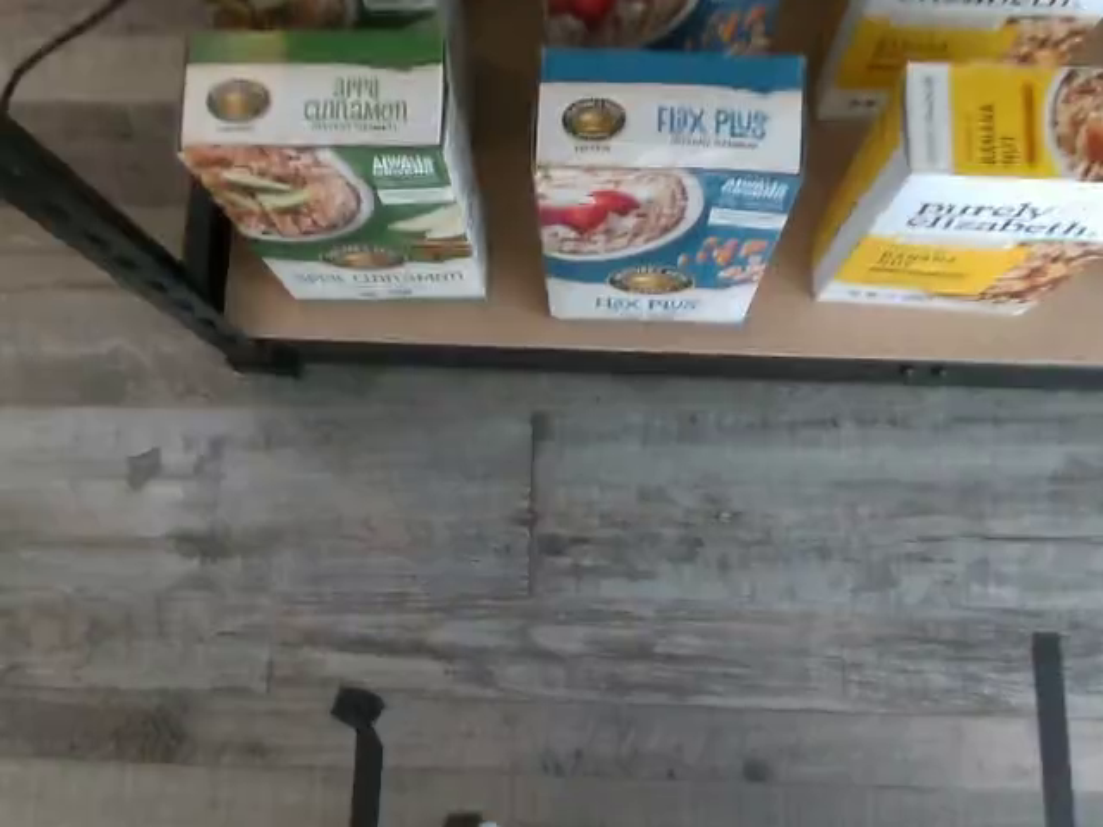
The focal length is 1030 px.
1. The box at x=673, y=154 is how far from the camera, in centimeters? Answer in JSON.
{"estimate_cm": 47.8}
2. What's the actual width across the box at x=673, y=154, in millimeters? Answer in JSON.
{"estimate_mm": 121}
